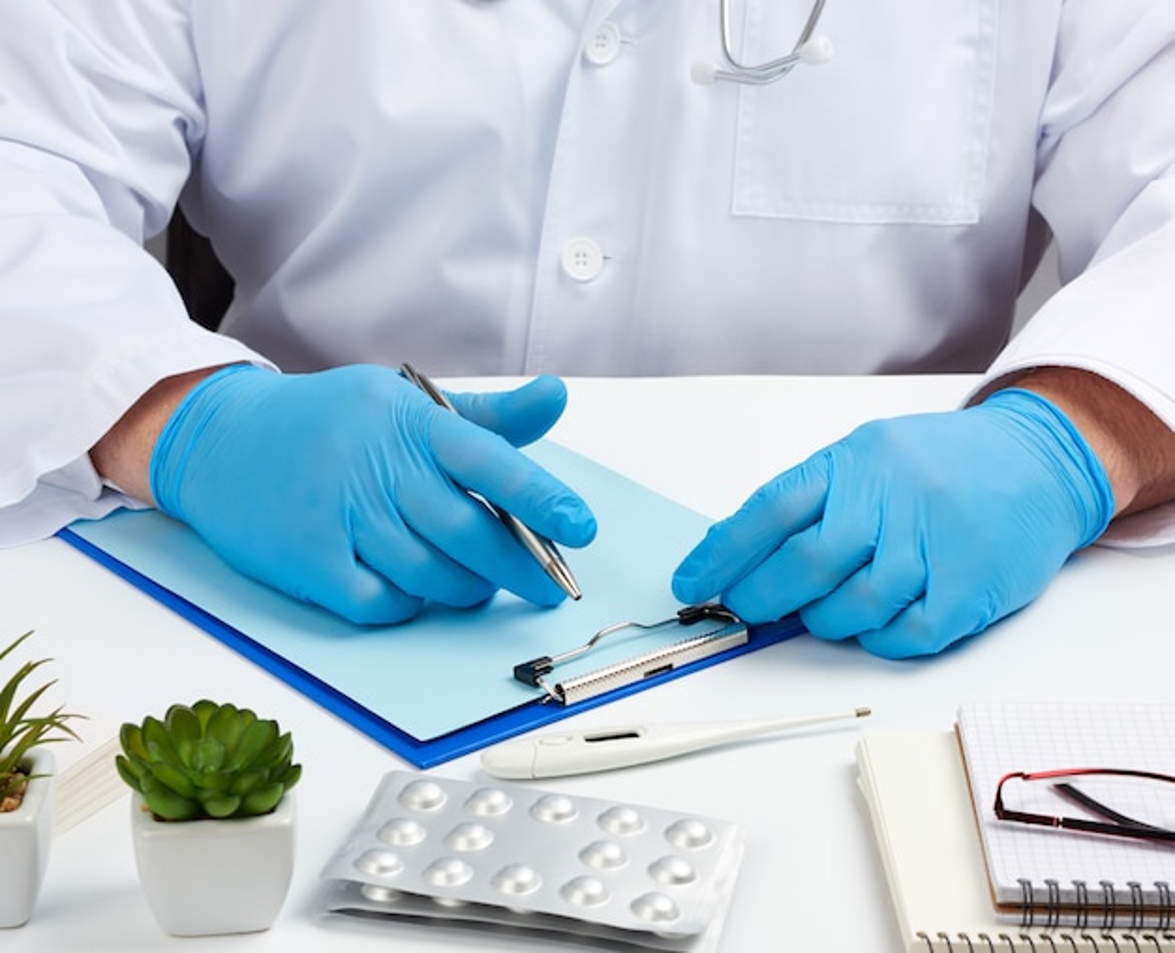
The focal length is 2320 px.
range to the metal clipboard clip located at x=640, y=663:
872 mm
range to the clipboard located at x=432, y=650:
895 mm
range to the potted plant located at x=211, y=816:
708 mm
range to the ballpoint pen located at x=507, y=518:
936 mm
